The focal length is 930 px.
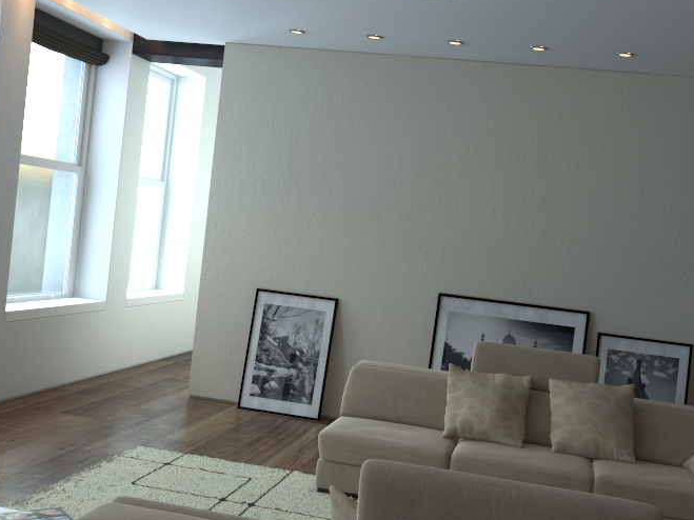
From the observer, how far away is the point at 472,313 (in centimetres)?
736

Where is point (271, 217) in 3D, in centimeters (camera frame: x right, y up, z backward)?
(-63, 35, -776)

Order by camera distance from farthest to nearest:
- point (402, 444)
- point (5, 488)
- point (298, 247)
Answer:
point (298, 247)
point (402, 444)
point (5, 488)

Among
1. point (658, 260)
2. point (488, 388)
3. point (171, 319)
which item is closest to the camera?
point (488, 388)

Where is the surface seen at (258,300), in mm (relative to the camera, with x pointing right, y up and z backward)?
(-734, -337, -7759)

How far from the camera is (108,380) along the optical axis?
27.0 feet

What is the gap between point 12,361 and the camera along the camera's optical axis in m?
7.03

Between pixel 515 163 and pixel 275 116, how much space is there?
2008 mm

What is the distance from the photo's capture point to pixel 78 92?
27.1 feet

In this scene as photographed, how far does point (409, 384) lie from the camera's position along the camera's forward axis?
590 cm

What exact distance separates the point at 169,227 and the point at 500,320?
170 inches

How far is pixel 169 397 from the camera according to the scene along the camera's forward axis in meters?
7.79

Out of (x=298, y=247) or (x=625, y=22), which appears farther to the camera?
(x=298, y=247)

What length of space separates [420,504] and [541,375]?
3503 millimetres

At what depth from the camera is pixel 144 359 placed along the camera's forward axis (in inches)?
368

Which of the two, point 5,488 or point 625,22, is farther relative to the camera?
point 625,22

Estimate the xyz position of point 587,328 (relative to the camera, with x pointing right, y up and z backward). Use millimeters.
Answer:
(1849, -531, -7160)

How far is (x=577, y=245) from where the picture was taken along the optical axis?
23.7 feet

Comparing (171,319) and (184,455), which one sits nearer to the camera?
(184,455)

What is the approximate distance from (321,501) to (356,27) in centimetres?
336

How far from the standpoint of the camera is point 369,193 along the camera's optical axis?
24.9ft

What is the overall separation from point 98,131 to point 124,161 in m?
0.35

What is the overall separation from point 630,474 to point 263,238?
3.73m
